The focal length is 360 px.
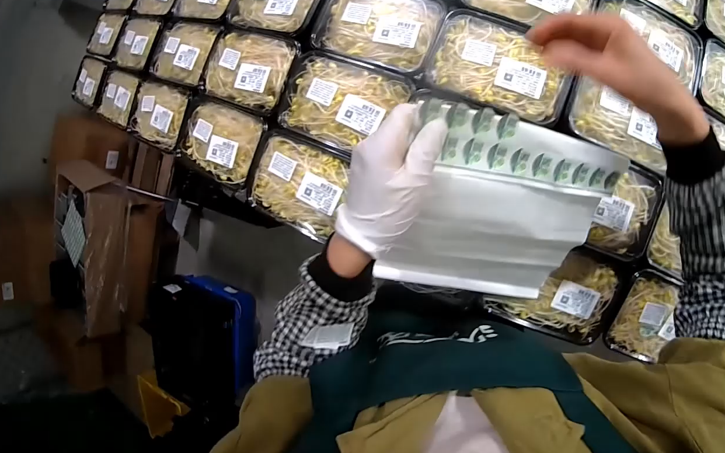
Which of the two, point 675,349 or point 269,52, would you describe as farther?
point 269,52

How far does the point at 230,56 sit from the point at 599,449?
2.194ft

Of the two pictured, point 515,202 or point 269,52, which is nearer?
point 515,202

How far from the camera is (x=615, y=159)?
0.268 metres

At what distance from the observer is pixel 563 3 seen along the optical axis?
0.349 metres

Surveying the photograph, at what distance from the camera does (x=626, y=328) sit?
0.380m

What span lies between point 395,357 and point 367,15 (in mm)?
438

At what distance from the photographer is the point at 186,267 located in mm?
1856

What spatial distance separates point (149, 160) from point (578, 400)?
2.143 m

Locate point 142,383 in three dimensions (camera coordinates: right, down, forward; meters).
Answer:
(-1.339, 0.922, 1.703)

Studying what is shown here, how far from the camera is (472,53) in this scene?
0.406 m

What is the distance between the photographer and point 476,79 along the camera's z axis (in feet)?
1.353

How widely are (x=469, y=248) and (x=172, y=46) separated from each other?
0.638 meters

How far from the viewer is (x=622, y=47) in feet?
0.622

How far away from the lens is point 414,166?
255 millimetres

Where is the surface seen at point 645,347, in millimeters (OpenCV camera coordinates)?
(388, 182, 374)

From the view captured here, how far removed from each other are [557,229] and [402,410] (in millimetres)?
228

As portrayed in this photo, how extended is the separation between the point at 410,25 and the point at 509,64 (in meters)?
0.143

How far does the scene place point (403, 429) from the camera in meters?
0.215

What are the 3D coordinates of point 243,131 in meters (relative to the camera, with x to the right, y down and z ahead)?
(-0.193, -0.146, 0.539)
